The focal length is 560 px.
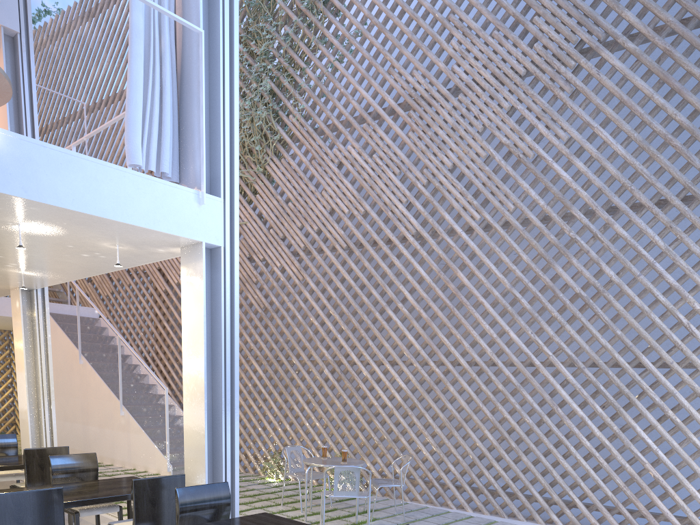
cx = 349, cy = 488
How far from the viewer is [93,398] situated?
15.7 ft

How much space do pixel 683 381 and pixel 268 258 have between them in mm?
2903

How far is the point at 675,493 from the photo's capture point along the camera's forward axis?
111 inches

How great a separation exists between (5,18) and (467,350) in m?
3.06

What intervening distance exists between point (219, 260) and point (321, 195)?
6.97 feet

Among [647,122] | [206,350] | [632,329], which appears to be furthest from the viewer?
[632,329]

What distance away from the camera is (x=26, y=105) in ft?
10.3

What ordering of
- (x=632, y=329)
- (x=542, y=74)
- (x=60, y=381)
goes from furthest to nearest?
(x=60, y=381) > (x=632, y=329) > (x=542, y=74)

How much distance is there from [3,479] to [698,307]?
3516mm

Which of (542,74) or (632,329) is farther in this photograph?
(632,329)

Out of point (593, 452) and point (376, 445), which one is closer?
point (593, 452)

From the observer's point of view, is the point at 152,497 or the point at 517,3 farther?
the point at 517,3

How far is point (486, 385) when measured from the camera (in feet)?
11.1

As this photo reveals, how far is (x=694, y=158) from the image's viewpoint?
102 inches

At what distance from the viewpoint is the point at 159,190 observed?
73.5 inches

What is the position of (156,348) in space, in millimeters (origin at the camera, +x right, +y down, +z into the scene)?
(-1752, -1269, 5086)

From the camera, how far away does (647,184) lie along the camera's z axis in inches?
109

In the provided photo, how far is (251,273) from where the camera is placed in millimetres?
4296

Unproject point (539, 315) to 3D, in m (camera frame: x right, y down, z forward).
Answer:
(1.04, -0.95, 3.10)

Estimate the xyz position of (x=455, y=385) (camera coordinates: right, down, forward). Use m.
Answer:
(0.90, -0.88, 4.80)

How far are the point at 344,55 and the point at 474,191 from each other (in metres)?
1.41

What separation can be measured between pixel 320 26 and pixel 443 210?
5.20 ft

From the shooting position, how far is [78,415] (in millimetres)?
4971
